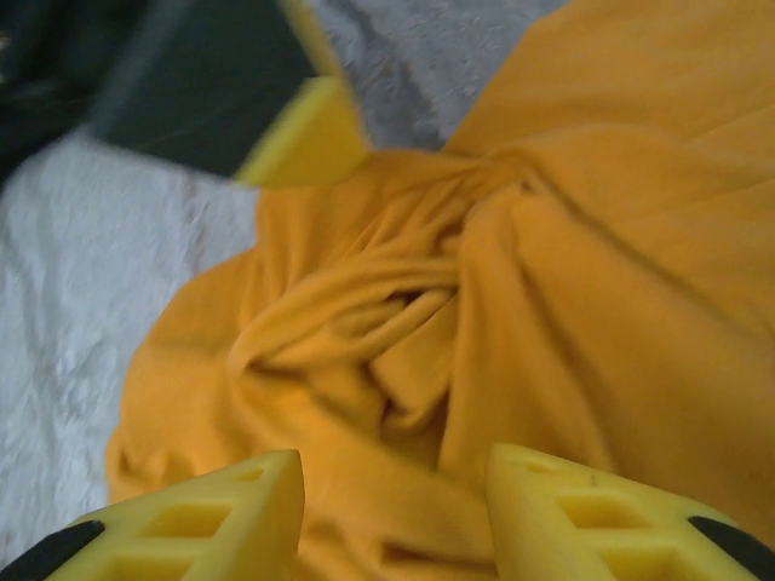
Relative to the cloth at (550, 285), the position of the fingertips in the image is lower.
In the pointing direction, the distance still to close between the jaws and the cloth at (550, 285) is 66 mm.
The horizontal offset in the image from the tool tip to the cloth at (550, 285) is 50 mm to the right.
